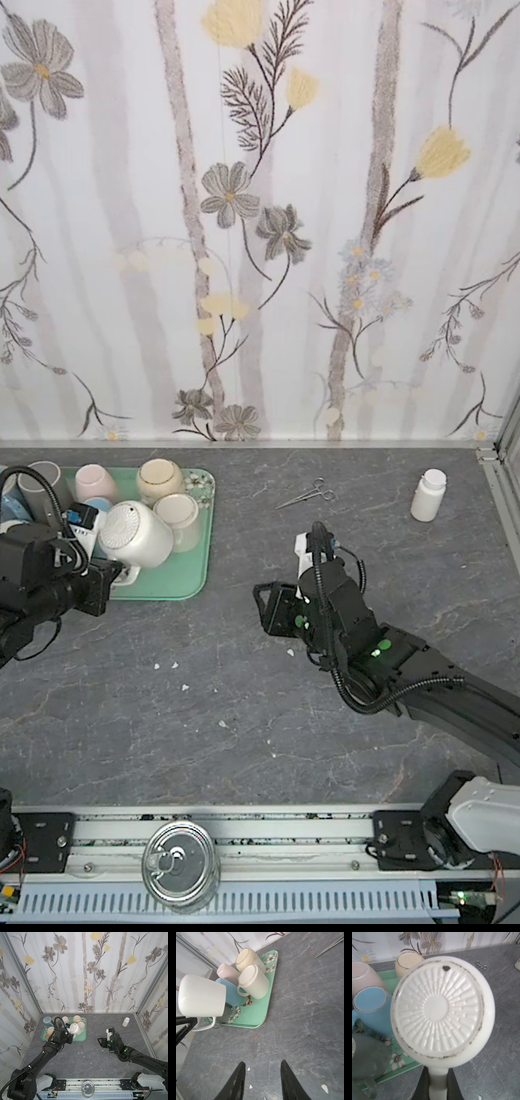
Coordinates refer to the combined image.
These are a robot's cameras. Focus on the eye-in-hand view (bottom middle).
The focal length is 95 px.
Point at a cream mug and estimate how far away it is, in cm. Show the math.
Location: (254, 982)
Edge pixels: (241, 972), (263, 997)
Apparent span = sqrt((263 - 241)**2 + (997 - 972)**2) = 33 px
Actual span ~ 11.0 cm
Depth = focal length * actual span / apparent span = 95 * 11.0 / 33 = 31.7 cm
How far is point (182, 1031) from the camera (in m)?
0.246
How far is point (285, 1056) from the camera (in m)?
0.235
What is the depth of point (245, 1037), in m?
0.333
